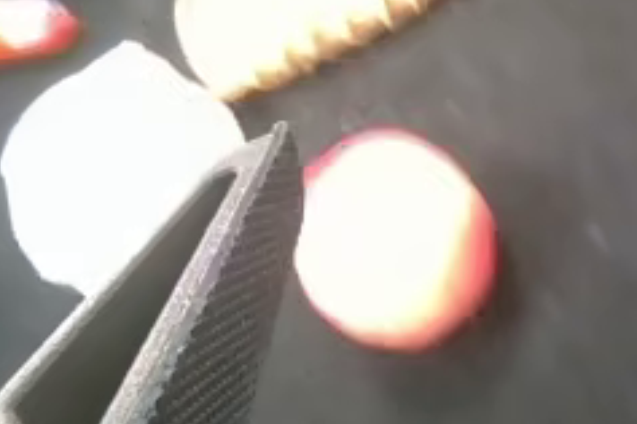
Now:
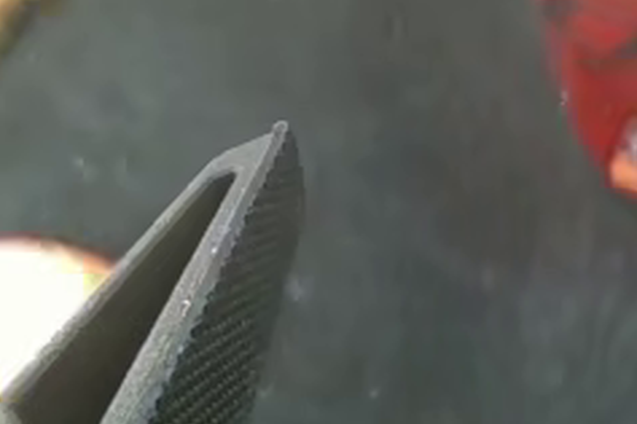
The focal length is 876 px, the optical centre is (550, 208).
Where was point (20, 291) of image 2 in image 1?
[421, 178]
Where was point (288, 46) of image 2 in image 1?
[634, 55]
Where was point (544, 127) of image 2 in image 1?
out of view
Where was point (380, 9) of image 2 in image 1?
out of view
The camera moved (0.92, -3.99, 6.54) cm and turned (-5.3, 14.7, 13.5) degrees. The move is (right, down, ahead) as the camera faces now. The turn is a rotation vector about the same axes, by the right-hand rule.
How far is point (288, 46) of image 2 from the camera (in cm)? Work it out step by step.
Same point in image 1: (634, 55)
Lens distortion: small
Without the rotation = (634, 55) rotated by (5.3, -14.7, -13.5) degrees = (359, -22)
Disparity in x = 359 - 288 = 71 px
Pixels from centre = 359 - 550 = -191 px
Depth = (focal length · move right - pixels from centre · move ahead) / disparity = (876 · 0.92 - (-191) · 6.54) / 71 = (805.92 - (-1249.14)) / 71 = 2055.06 / 71 = 28.9 cm
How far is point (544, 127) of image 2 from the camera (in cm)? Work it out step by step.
Same point in image 1: out of view, so can't triangulate
Depth ≈ 27.2 cm
